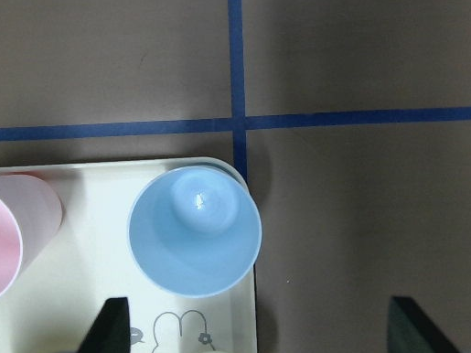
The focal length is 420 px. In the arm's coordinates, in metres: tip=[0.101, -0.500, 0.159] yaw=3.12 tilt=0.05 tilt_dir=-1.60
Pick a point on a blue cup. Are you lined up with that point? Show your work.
Blue cup: pixel (194, 222)
Where the gripper would land: (252, 239)
Offset right in the picture ~ -0.041 m
Offset up in the picture ~ -0.004 m
Picture right, in the arm's axes = (cos(yaw), sin(yaw)) = (cos(3.12), sin(3.12)) = (-1.000, 0.022)
Picture up, in the arm's axes = (-sin(yaw), cos(yaw)) = (-0.022, -1.000)
Move = offset right * picture right + offset up * picture up = -0.041 * (-1.000, 0.022) + (-0.004) * (-0.022, -1.000) = (0.041, 0.003) m
Goal = tip + move = (0.101, -0.500) + (0.041, 0.003) = (0.142, -0.497) m
Length of the move = sqrt(0.041**2 + 0.003**2) = 0.041 m
Lined up (within 0.02 m)? 0.041 >= 0.02, so no
